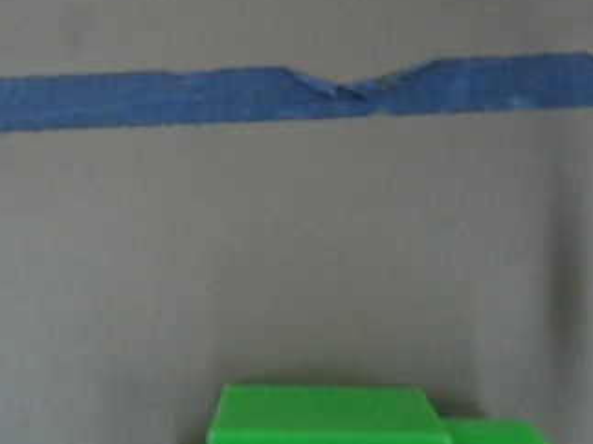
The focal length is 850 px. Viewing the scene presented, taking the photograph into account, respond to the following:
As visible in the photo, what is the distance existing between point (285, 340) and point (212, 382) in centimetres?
1.6

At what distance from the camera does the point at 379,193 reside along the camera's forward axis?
0.162 meters

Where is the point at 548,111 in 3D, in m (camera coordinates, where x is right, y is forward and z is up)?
(0.047, 0.161, 0.021)

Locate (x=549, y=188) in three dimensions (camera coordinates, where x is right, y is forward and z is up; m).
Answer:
(0.047, 0.161, 0.006)

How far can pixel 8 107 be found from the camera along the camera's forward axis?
0.530 feet

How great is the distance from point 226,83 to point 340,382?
0.200ft

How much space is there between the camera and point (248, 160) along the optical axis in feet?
0.530

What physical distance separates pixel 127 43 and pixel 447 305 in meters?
0.078

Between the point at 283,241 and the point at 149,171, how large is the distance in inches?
1.13

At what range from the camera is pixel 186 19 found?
6.32 inches

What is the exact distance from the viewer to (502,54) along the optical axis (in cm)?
16.0

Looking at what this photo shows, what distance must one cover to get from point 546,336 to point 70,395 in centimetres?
9.2

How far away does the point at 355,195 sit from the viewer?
6.36 inches

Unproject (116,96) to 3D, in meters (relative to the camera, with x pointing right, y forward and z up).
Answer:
(-0.034, 0.161, 0.024)

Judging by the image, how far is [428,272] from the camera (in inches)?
6.38

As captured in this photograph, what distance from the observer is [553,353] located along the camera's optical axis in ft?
0.533

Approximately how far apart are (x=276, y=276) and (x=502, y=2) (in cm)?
6.6

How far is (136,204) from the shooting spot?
0.532ft
